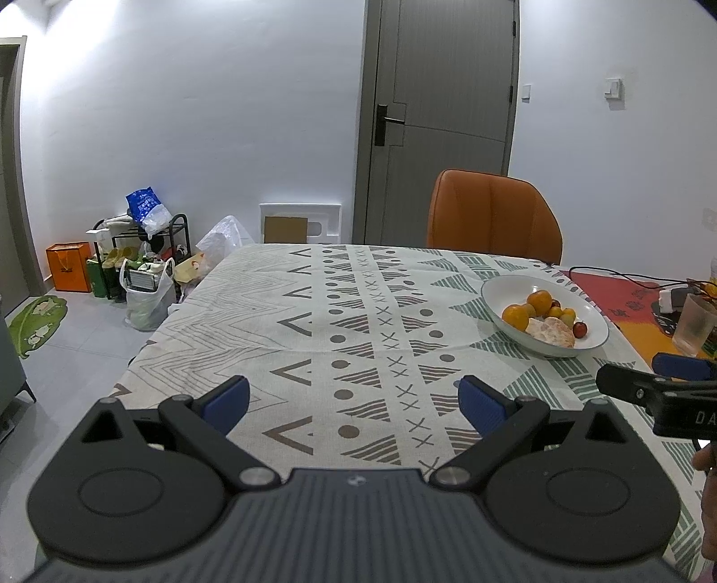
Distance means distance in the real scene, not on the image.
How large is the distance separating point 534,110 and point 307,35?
126.5cm

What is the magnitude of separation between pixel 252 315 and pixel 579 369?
438 millimetres

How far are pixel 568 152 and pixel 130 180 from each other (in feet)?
7.85

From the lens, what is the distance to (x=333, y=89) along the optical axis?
150.8 centimetres

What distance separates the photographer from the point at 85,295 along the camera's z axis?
1.80 meters

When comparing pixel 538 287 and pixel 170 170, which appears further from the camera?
pixel 170 170

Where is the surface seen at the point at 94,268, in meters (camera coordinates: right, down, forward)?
(-1.704, -0.202, 1.679)

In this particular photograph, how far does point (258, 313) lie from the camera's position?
42.6 cm

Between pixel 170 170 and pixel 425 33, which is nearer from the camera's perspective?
pixel 425 33

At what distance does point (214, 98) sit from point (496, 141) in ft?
5.28

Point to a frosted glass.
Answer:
[695, 325]

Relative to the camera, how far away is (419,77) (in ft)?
4.87

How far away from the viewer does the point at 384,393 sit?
32.1cm

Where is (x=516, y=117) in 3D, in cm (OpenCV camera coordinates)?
(92.9, -104.6, 155.3)

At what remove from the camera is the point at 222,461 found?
0.206ft

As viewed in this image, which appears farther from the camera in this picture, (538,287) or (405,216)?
(405,216)

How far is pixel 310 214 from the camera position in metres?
1.80

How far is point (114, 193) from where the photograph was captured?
165.0 cm
